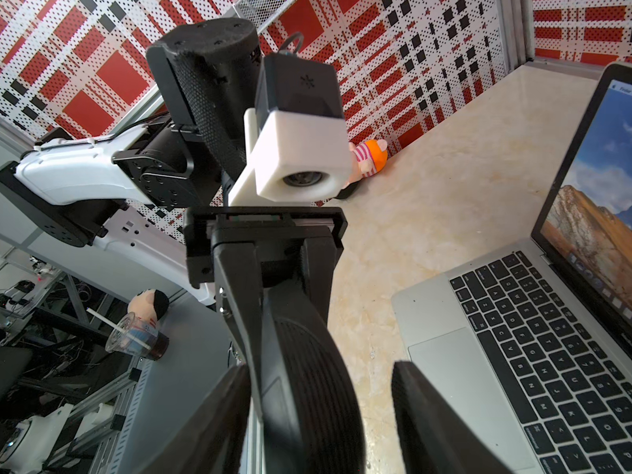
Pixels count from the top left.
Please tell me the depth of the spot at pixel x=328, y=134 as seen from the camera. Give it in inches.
approx. 3.7 inches

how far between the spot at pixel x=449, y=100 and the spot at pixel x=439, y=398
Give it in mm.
approx. 768 millimetres

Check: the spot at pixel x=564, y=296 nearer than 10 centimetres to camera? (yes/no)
no

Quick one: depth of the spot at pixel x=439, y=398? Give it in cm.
approx. 7.9 centimetres

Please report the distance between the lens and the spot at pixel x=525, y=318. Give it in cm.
approx. 31.7 centimetres

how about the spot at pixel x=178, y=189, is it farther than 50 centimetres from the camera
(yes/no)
no

